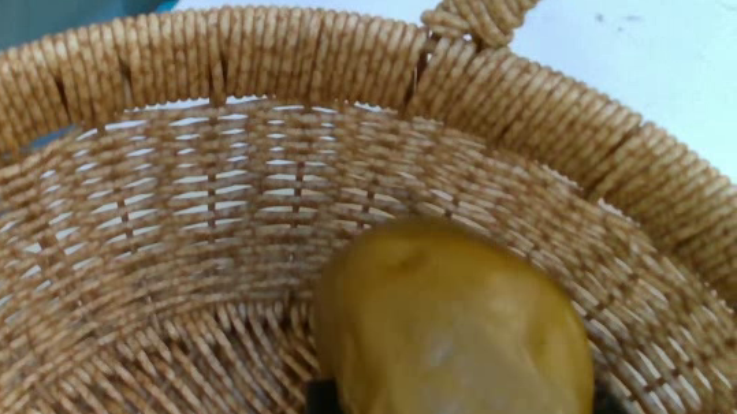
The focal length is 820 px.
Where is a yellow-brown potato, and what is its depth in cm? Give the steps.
Pixel: (456, 353)
Edge pixels: (338, 383), (592, 383)
Size in the image = 592 − 338 = 254 px
True size ≈ 5.0 cm
Distance from the camera = focal length × true size / size in the image = 820 × 5.0 / 254 = 16.1 cm
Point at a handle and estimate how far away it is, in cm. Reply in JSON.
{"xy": [488, 2], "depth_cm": 18.0}
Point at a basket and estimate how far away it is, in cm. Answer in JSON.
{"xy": [85, 313], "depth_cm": 22.4}
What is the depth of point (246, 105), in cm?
20.3
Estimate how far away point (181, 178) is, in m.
0.21
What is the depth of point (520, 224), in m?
0.21
